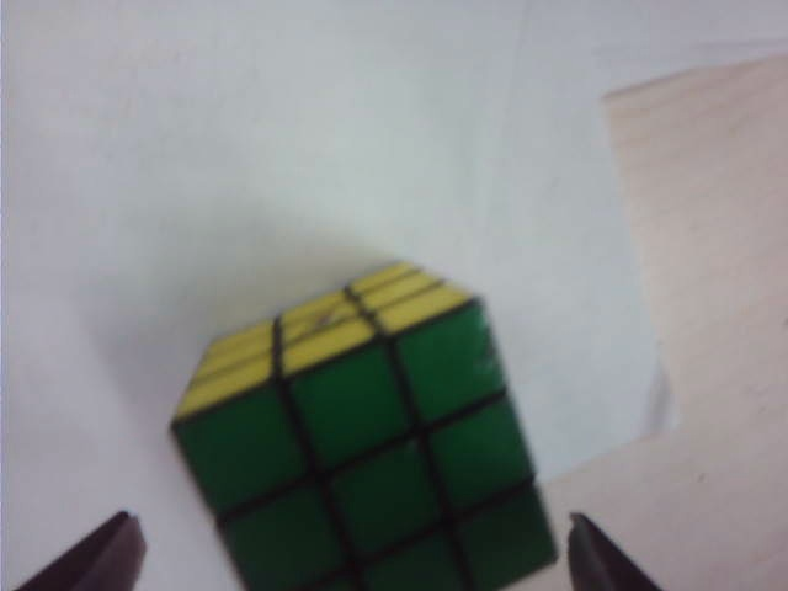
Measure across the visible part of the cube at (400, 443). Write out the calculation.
True size ≈ 5.4 cm
Edges: (216, 516), (510, 400)
Size in pixels = √((510 - 216)² + (516 - 400)²) = 316 px
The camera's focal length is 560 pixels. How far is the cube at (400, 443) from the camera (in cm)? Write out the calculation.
Depth = focal length · true size / size in pixels = 560 · 5.4 / 316 = 9.6 cm
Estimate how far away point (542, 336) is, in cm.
16.3
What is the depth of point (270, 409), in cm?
9.2
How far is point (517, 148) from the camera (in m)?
0.15
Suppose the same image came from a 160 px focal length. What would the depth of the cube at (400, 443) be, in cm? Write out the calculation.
Depth = focal length · true size / size in pixels = 160 · 5.4 / 316 = 2.7 cm
